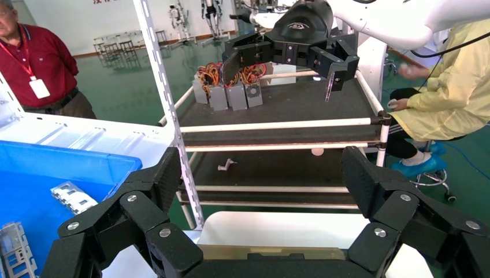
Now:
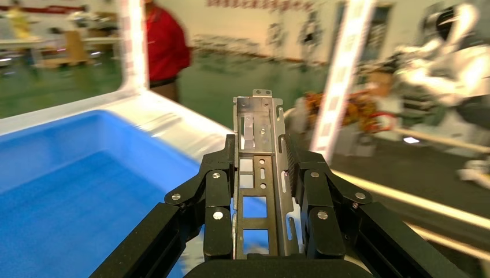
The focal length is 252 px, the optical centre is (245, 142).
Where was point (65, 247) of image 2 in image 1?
out of view
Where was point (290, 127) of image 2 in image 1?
[198, 102]
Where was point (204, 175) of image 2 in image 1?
on the gripper
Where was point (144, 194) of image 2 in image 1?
[34, 184]
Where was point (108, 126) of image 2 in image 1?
out of view
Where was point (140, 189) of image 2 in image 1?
[30, 181]
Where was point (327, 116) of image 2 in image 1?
[160, 87]
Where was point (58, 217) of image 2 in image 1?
out of view
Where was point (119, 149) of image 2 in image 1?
[5, 161]
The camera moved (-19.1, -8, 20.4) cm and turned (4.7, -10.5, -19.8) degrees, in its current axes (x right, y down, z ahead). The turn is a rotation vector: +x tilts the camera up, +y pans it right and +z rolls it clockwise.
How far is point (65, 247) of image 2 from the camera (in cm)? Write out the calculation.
In image 1: out of view, so can't triangulate
Estimated depth ~ 27.2 cm
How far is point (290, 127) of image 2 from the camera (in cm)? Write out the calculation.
In image 1: (198, 102)
Lens distortion: small
Corrected for the turn = (198, 102) rotated by (-4.7, 10.5, 19.8) degrees = (256, 118)
Shift in x = 256 - 290 = -34 px
Pixels from centre = 256 - 245 = 11 px
Depth = (focal length * move right - pixels from centre * move ahead) / shift = (252 * (-19.1) - 11 * 20.4) / (-34) = (-4813.2 - 224.4) / (-34) = -5037.6 / (-34) = 148.2 cm
